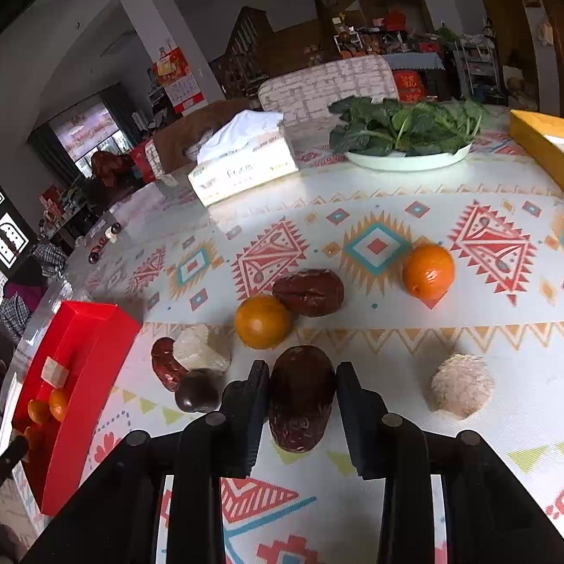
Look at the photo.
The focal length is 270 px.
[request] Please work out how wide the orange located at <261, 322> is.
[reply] 3.1 cm
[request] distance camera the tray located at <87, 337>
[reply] 26.1 cm
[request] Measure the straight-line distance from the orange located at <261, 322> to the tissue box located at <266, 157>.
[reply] 24.1 cm
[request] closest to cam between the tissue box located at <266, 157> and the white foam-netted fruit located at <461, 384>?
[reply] The white foam-netted fruit
